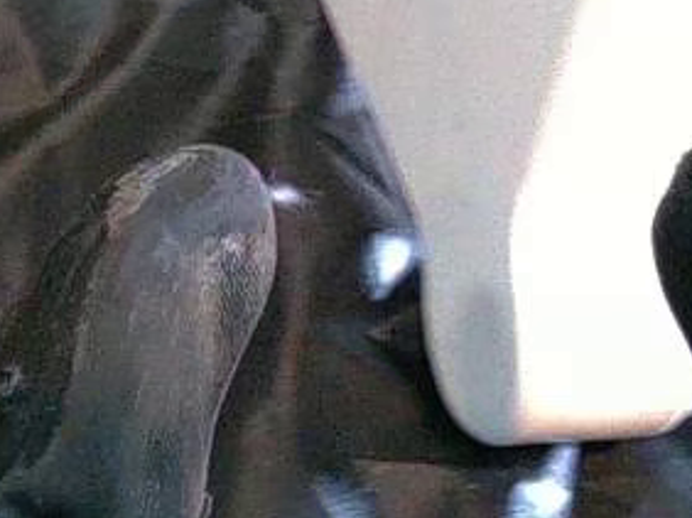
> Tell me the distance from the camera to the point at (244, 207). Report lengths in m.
approx. 0.098 meters
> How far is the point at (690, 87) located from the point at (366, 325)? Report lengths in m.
approx. 0.093 meters
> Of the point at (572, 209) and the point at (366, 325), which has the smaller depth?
the point at (572, 209)
